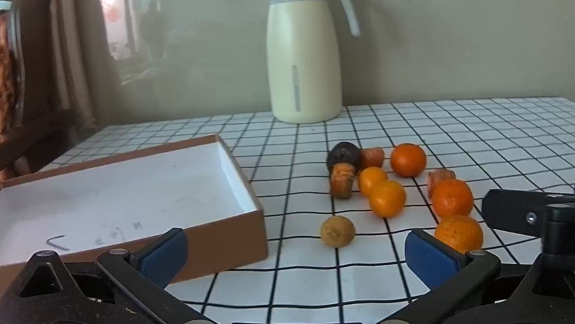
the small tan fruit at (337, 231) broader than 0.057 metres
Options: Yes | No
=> No
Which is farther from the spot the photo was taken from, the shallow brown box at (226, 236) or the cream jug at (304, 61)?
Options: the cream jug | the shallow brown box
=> the cream jug
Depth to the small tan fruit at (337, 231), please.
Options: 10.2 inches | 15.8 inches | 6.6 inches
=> 10.2 inches
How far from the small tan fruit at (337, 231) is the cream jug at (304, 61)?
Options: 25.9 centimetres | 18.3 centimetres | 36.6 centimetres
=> 36.6 centimetres
